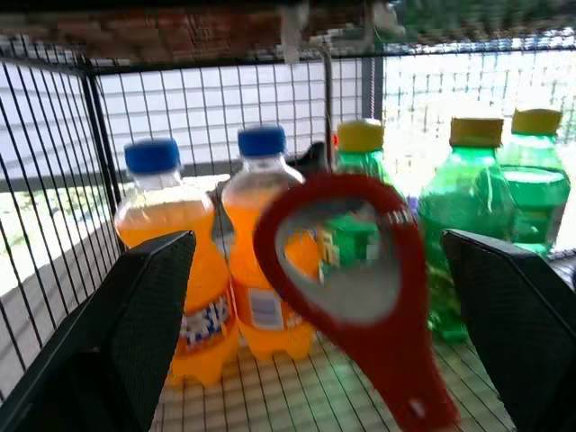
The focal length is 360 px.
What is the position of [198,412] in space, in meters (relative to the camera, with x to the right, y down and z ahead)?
(-0.054, 0.120, 0.216)

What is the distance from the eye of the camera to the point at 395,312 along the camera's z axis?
96 millimetres

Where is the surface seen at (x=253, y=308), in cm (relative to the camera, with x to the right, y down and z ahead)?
(-2.2, 5.9, 22.9)

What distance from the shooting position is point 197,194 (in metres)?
0.216

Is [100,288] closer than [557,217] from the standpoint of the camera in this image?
Yes

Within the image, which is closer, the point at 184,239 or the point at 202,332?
the point at 184,239

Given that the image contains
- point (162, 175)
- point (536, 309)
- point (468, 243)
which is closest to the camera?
point (536, 309)

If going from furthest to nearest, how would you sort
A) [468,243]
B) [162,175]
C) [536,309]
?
1. [162,175]
2. [468,243]
3. [536,309]

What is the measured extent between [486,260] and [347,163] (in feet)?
0.503

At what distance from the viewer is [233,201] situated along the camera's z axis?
217mm

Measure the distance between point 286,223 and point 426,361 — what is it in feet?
0.177

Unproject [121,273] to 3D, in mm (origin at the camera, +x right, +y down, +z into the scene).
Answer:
(-32, 11, 70)

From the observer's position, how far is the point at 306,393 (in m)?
0.225

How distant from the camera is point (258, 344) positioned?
0.785ft

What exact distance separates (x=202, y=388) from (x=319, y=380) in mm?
77

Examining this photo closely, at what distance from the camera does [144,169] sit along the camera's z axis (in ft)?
0.639

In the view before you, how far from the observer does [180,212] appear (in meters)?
0.204

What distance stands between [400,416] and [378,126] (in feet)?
0.537

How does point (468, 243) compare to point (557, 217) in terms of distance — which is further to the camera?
point (557, 217)

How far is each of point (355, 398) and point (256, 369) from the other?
69 millimetres

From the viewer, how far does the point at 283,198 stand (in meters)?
0.098

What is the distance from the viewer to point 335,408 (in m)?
0.213

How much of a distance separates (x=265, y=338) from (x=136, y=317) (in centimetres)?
18.3
